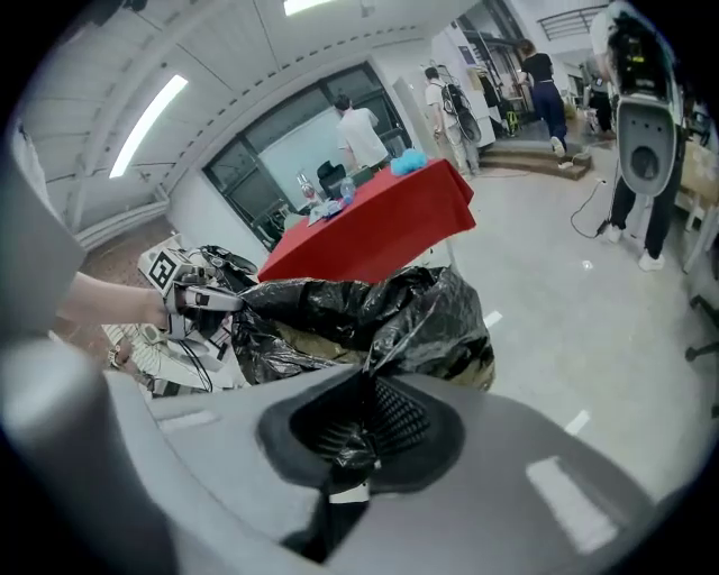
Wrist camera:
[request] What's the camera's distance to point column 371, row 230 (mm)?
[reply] 558 millimeters
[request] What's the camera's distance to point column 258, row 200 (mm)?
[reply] 2725 millimeters
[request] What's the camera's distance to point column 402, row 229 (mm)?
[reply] 570 millimeters
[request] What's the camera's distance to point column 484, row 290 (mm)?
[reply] 908 millimeters
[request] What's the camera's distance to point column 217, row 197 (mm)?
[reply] 2249 millimeters
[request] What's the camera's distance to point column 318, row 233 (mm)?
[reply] 538 millimeters
